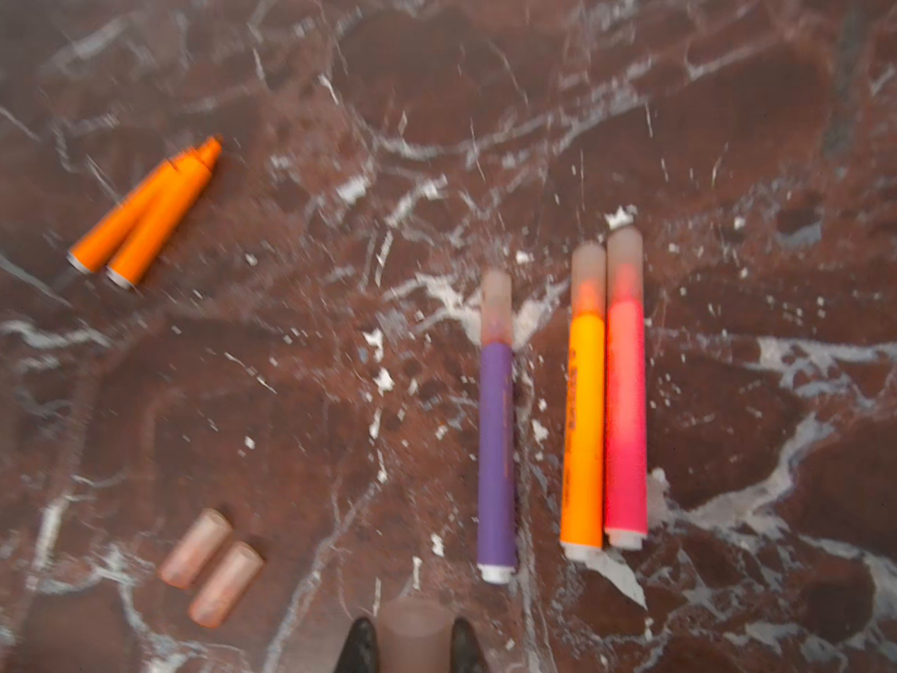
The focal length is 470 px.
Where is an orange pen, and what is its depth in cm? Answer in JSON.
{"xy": [133, 260], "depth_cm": 32.0}
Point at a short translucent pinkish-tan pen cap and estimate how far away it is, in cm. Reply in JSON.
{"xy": [498, 318], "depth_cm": 22.6}
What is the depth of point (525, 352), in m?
0.229
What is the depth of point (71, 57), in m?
0.462
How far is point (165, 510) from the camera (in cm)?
26.4
